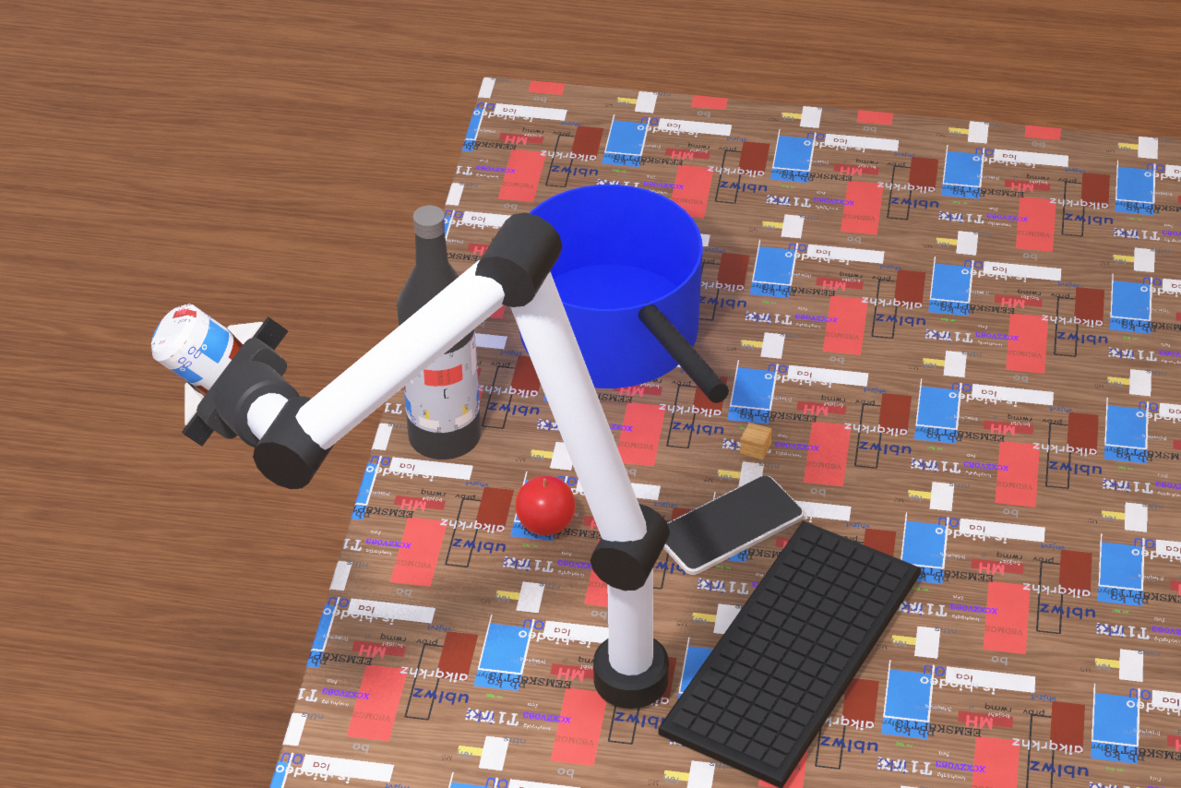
Q1. Work out how far the keyboard at 790,653 is from the camera's viewpoint. Answer in metres. Tell me briefly.
A1. 2.67 meters or so.

Q2. depth of the phone at 731,524
Answer in metres. Tell me briefly.
A2. Close to 2.80 meters.

Q3. Is the bottle at 455,375 more in the foreground than the spot at 383,241?
A3. yes

Q4. Give me the range from the camera to the pot at 630,269. Answer in metres. Tell me briefly.
A4. Its depth is about 3.08 meters.

Q5. Along the viewing direction, how far away is the spot at 670,469, in metres? Tell me briefly.
A5. 2.87 meters.

Q6. how far away is the spot at 739,708 from the camera in this shot
Answer in metres. Tell me briefly.
A6. Depth: 2.63 meters.

Q7. Report the depth value at the spot at 875,526. Answer in metres. Tell me briefly.
A7. About 2.81 meters.

Q8. Along the viewing direction, how far away is the spot at 881,552, in metres? Tell me briefly.
A8. It's about 2.77 meters away.

